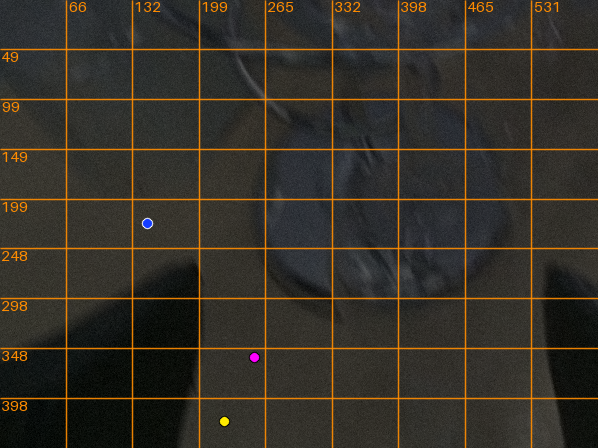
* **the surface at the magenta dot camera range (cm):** 41.6
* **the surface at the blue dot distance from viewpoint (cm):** 48.0
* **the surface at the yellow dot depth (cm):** 40.1
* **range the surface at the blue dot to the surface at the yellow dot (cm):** 13.9
